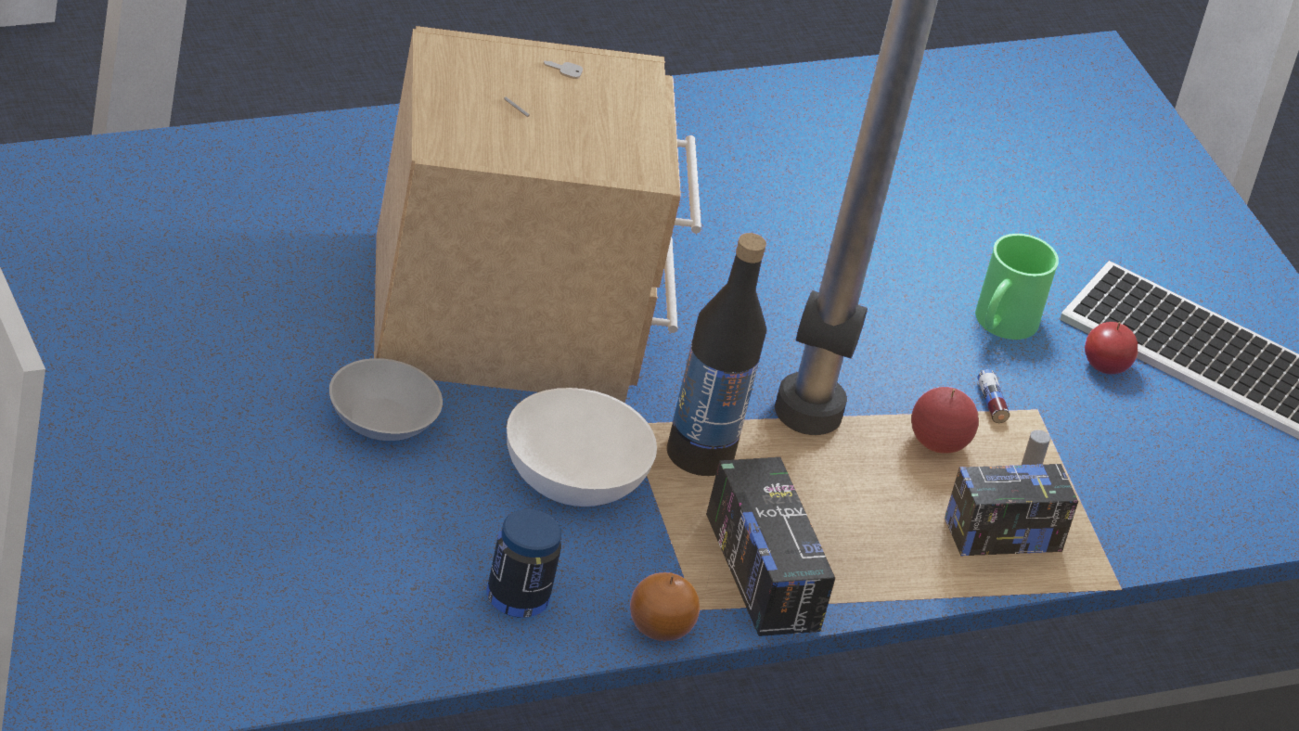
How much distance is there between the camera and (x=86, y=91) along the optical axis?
6610mm

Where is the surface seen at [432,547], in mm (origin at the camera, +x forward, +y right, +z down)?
(4741, -229, 193)

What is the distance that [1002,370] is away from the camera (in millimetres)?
5144

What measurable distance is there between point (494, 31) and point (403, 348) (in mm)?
2052

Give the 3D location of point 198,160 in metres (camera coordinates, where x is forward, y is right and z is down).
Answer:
(5.177, -0.522, -0.238)

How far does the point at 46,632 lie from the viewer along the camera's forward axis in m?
4.541

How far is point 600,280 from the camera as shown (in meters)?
4.868

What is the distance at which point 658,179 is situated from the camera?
4.811m

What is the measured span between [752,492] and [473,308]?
0.377 meters

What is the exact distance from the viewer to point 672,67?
6920 millimetres

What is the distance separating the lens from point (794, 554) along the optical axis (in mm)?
4714

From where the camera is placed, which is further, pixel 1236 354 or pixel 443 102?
pixel 1236 354

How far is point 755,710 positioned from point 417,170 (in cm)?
133.1

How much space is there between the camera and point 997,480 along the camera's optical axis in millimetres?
4870

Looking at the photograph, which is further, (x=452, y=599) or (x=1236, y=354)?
(x=1236, y=354)

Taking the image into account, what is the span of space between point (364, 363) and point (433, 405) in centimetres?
9.2

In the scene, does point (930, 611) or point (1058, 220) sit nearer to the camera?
point (930, 611)
